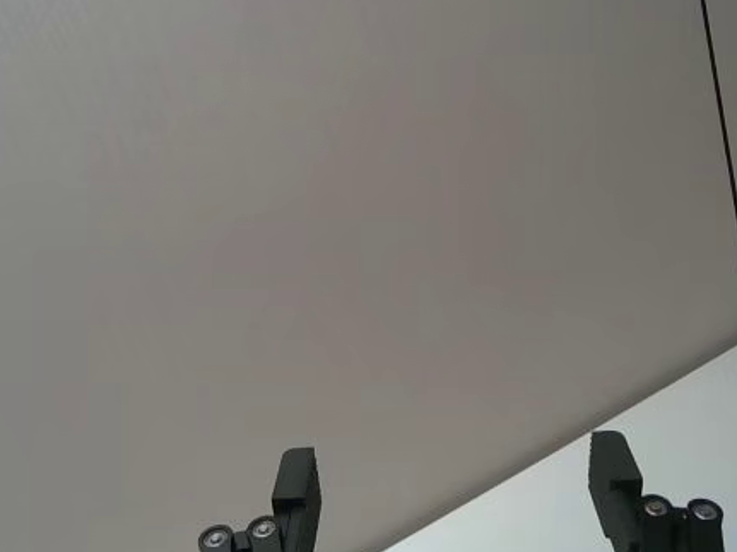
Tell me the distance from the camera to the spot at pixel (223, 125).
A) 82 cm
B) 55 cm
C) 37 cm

C

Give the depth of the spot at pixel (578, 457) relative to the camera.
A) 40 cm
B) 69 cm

A

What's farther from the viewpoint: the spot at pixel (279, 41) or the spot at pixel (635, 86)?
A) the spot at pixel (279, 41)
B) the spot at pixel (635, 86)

B

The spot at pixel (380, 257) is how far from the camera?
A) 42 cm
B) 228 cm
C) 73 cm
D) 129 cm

A

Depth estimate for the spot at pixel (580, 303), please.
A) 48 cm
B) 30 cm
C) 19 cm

A

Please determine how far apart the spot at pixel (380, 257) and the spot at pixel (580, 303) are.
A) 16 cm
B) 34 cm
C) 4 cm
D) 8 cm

A

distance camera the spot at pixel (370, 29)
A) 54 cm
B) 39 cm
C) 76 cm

B

